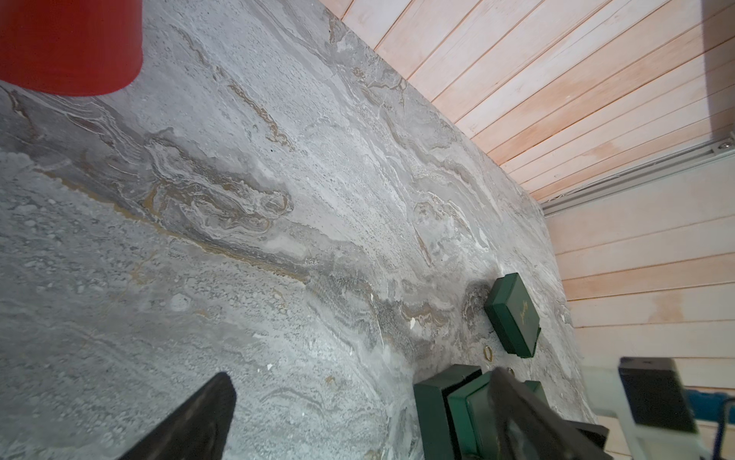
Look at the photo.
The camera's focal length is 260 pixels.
Q: to reach the red cup the gripper should move how much each direction in its frame
A: Left: 15.0 cm; up: 11.1 cm; forward: 9.7 cm.
Q: How far off is the closed green box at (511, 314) from the hand's fingertips?
A: 33.9 cm.
